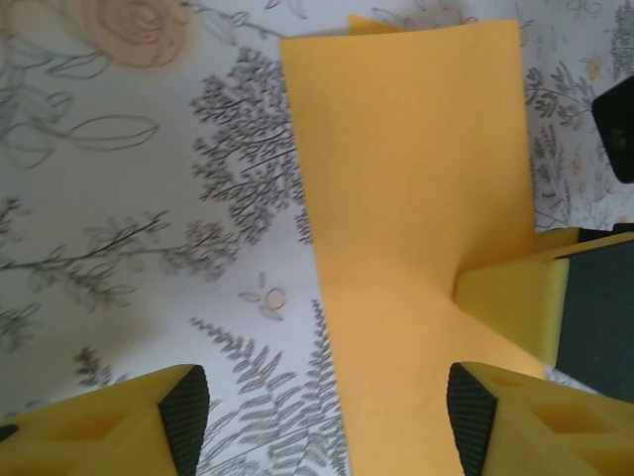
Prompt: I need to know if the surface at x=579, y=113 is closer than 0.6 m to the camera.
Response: yes

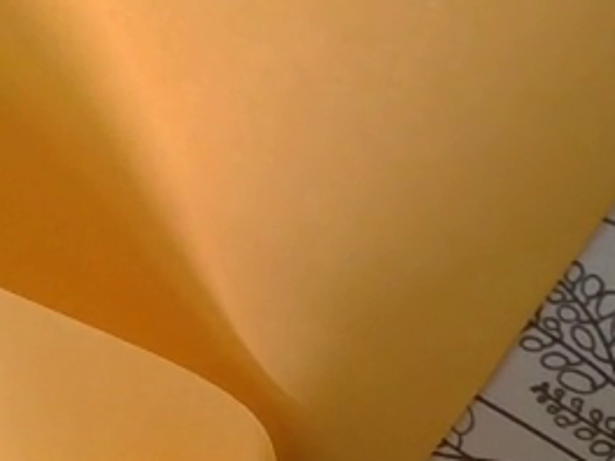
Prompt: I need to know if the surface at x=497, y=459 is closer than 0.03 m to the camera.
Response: no

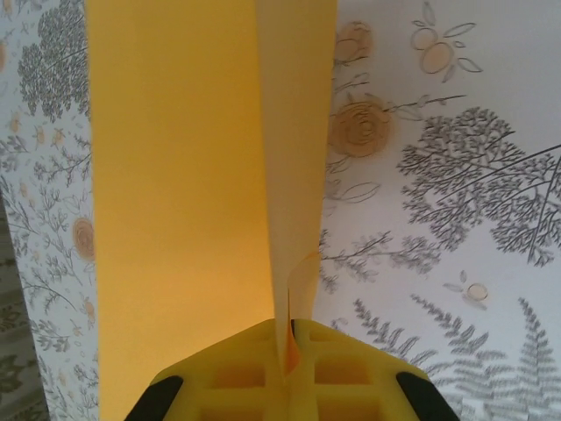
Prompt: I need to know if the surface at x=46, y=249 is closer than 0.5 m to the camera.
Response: yes

